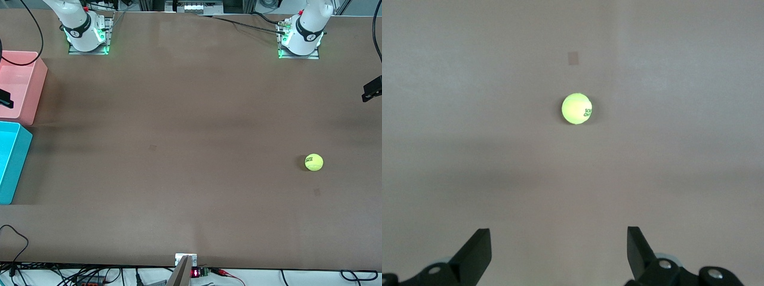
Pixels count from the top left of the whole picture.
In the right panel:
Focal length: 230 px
Operator check: the ball at pixel (576,109) left or right of TCP?
Right.

What distance along the pointing axis separates the jaws from the ball at pixel (576,109)? Report lengths in inches.
13.7 inches.

